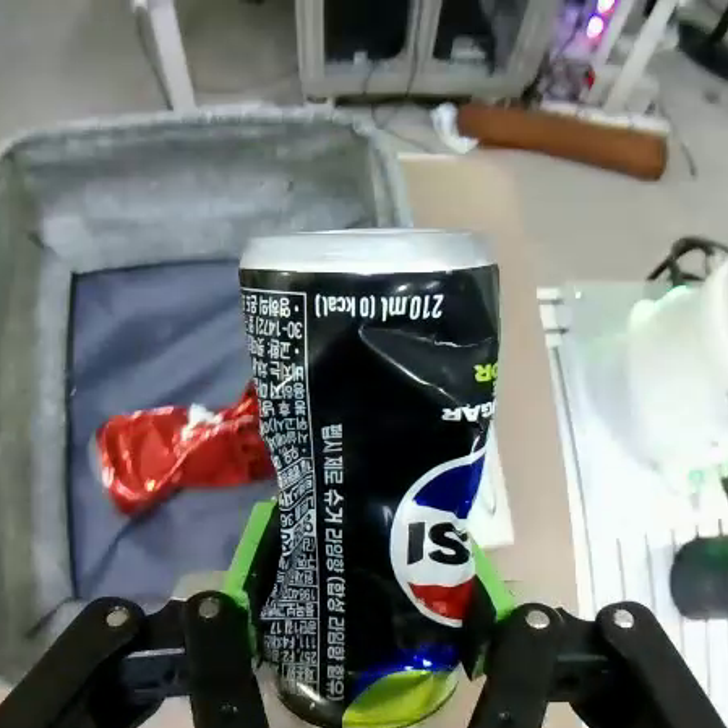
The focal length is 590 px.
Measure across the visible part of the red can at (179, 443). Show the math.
Physical span ~ 4.5 cm
Edges: (171, 407), (191, 489)
Span in the image = sqrt((191 - 171)**2 + (489 - 407)**2) = 84 px
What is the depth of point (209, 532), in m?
0.32
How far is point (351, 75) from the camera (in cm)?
142.3
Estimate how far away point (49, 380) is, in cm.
33.5
